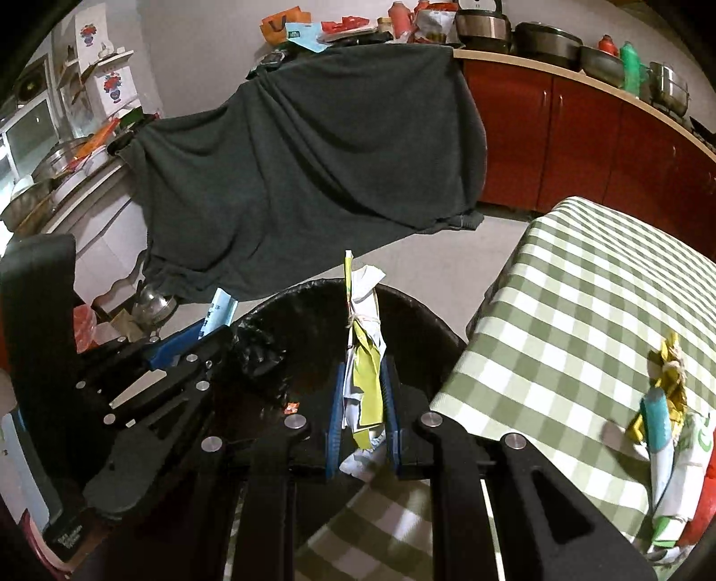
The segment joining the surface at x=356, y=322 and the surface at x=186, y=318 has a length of 118 cm.
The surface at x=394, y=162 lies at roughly 106 cm from the camera.
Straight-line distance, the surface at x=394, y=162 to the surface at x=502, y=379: 113 cm.
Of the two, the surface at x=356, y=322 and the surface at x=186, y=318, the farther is the surface at x=186, y=318.
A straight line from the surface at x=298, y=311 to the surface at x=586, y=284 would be 26 cm long.
